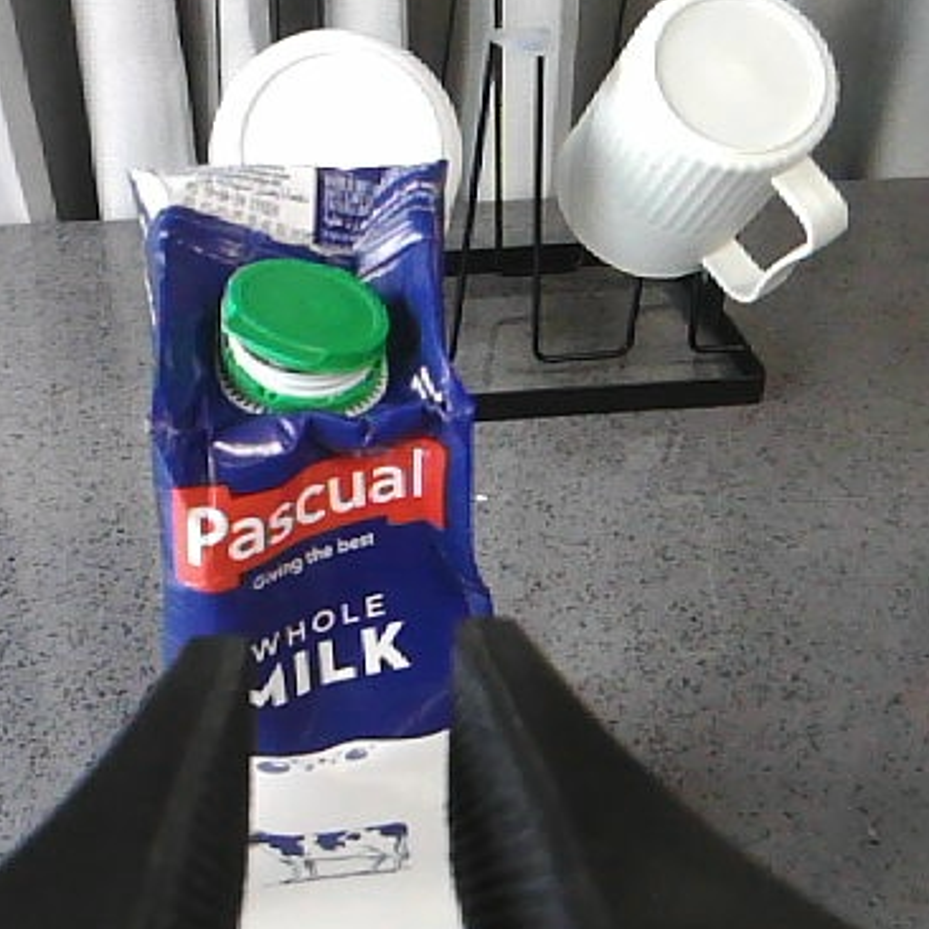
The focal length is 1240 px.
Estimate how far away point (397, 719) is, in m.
0.24
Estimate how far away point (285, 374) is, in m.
0.21
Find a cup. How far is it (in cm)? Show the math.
Position in the image: (704, 123)
Endpoints: (647, 276), (809, 21)
Size in the image = √((809 - 647)² + (276 - 21)²) = 302 px
True size ≈ 11.2 cm
Distance = focal length × true size / size in the image = 1240 × 11.2 / 302 = 46.0 cm
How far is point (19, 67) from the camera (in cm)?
62.3
